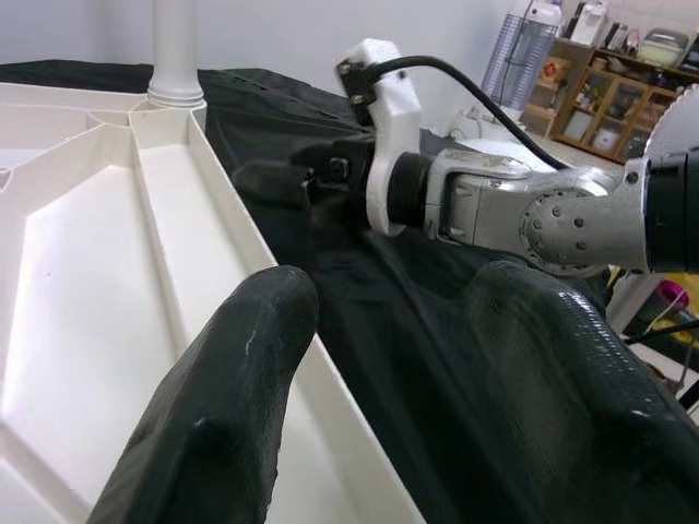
**Need to know if the spot at pixel <406, 407> is further from the camera than the spot at pixel <299, 195>. (Y/N)**
N

**Could you estimate how far the spot at pixel <471, 302> is from the camera? (in centimetres)**
around 10.5 cm

**Find the depth of the spot at pixel <36, 173>. (in centimetres)**
around 25.1 cm

